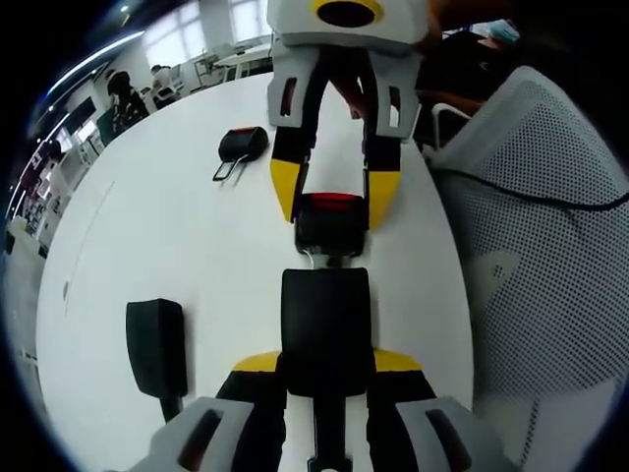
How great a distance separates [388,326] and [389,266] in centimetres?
4.2

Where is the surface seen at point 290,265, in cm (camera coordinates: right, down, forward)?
(-2.3, 1.0, 14.7)

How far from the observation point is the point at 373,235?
0.509 ft

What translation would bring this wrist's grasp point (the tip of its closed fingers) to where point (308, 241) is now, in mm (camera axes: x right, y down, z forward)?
(-13, -65, 21)

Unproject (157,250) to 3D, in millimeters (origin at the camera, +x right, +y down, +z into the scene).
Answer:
(-163, -1, 159)

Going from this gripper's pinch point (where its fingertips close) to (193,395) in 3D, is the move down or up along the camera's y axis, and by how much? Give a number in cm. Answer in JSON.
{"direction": "down", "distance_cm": 4.7}

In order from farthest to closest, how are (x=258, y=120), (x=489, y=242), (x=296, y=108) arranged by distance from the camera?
(x=258, y=120) → (x=489, y=242) → (x=296, y=108)

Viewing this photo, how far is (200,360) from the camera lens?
0.115 metres

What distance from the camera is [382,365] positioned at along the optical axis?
0.271 feet

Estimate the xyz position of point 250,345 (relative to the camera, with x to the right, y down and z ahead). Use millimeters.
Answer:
(-48, 62, 121)

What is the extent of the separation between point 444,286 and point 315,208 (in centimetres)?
10.9

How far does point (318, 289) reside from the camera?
0.106 m

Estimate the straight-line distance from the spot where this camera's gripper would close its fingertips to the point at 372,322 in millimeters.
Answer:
33

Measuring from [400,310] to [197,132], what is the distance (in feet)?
1.248

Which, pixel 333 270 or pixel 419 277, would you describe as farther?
pixel 419 277

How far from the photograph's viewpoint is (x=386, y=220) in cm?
16.1

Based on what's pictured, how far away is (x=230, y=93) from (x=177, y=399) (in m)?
0.549

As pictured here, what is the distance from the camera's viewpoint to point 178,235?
0.165 m

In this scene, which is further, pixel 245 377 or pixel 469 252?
pixel 469 252

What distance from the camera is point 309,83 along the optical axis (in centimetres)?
9.8

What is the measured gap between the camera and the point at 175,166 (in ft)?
0.721

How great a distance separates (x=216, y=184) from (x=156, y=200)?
0.310ft

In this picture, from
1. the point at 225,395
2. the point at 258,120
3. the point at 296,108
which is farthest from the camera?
the point at 258,120

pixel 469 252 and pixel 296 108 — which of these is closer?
pixel 296 108

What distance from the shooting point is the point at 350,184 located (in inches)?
7.08

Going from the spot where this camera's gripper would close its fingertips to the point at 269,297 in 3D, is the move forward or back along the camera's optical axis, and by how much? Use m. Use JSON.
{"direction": "forward", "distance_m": 0.021}

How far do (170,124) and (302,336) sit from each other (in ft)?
1.717
